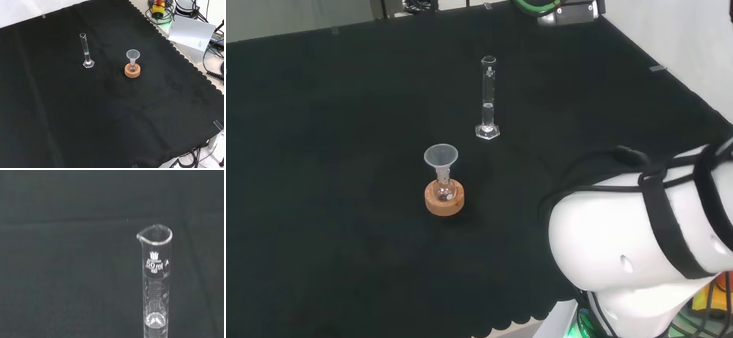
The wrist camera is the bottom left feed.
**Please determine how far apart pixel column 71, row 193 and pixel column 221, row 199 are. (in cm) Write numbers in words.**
Twenty-seven centimetres.

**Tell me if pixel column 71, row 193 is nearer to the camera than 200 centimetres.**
Yes.

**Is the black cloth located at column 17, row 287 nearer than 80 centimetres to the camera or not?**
Yes.

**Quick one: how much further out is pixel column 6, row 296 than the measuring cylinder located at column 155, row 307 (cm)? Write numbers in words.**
Seventeen centimetres.

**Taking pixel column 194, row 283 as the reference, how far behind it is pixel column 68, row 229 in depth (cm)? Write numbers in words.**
Eleven centimetres.

